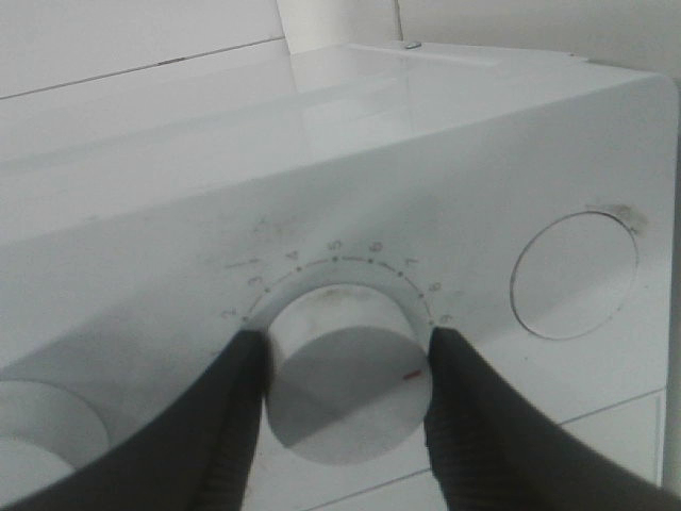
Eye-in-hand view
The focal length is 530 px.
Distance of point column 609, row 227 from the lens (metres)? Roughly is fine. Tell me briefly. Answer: Close to 0.14 m.
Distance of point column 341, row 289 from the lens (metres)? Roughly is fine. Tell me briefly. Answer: Close to 0.12 m.
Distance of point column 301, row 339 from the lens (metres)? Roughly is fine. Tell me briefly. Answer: Close to 0.11 m.
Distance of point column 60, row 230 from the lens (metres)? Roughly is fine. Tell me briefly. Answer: Close to 0.11 m.
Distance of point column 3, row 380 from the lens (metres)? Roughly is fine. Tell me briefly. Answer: Close to 0.11 m.
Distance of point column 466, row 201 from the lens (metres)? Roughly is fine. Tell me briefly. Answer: Close to 0.13 m.
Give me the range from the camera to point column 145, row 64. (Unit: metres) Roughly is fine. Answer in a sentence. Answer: Point column 145, row 64 sits about 0.60 m away.
